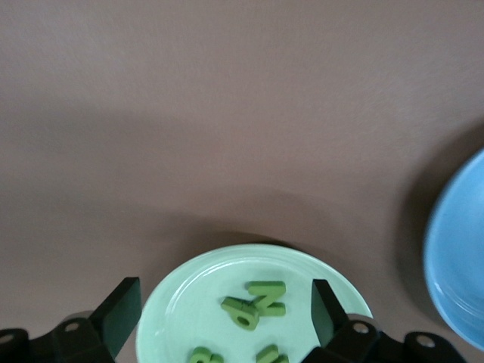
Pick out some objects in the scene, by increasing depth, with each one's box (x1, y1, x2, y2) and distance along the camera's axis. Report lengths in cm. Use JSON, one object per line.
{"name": "blue bowl", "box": [424, 149, 484, 350], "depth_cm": 22.4}
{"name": "green plastic letter", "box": [248, 281, 286, 316], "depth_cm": 24.0}
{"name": "green plastic letter", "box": [221, 297, 259, 330], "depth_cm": 24.1}
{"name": "light green plate", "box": [136, 244, 371, 363], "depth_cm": 25.7}

